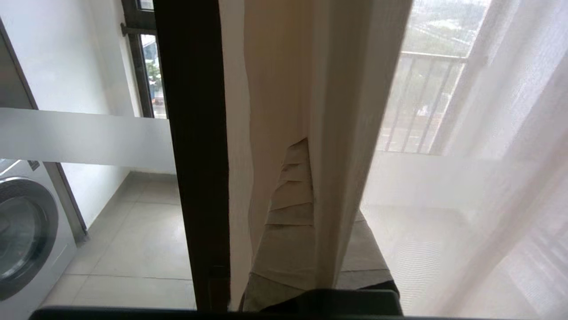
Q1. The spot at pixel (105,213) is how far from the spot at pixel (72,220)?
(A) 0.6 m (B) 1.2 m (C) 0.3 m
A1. C

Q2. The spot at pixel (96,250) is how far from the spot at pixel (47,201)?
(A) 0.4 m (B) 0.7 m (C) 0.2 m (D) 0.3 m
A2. A

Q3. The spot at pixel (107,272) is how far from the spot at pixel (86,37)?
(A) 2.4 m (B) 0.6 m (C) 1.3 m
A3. C

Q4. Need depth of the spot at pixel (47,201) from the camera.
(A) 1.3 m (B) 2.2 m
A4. A

